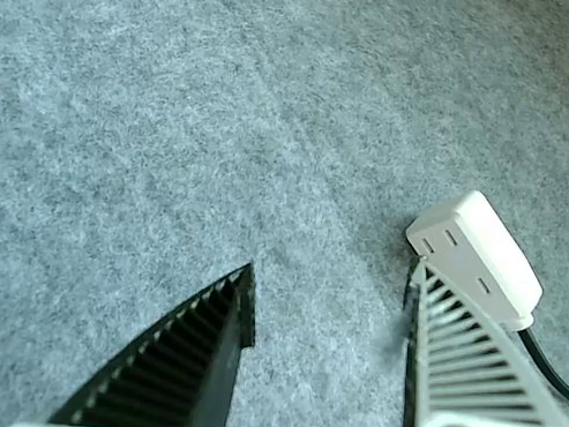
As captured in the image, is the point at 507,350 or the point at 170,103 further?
the point at 170,103

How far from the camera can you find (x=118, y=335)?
161 millimetres

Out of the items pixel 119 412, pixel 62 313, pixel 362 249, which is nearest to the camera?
pixel 119 412

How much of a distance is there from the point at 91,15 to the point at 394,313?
16.4cm

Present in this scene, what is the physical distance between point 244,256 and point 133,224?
0.040 m

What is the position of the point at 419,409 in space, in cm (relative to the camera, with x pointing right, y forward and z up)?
(2.0, 7.9, -3.0)

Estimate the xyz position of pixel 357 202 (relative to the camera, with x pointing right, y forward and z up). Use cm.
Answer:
(3.0, 21.6, 0.5)

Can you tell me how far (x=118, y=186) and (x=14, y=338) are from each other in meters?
0.057

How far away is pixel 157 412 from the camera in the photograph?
87 millimetres

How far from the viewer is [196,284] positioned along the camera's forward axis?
0.580ft

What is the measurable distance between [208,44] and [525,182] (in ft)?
0.554

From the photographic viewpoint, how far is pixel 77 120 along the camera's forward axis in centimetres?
18.3

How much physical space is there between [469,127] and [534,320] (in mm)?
98

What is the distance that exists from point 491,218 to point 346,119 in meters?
0.075

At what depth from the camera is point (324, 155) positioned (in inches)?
8.63

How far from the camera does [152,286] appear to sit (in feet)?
0.559

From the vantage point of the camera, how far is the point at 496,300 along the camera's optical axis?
0.199m

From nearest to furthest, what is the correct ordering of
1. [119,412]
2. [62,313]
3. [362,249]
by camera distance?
[119,412] → [62,313] → [362,249]

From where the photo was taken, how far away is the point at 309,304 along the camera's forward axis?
19.0 centimetres

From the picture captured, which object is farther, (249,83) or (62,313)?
(249,83)

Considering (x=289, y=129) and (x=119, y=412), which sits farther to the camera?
(x=289, y=129)

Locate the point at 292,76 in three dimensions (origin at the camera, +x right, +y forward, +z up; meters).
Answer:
(0.004, 0.229, 0.060)

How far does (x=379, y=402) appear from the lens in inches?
7.30
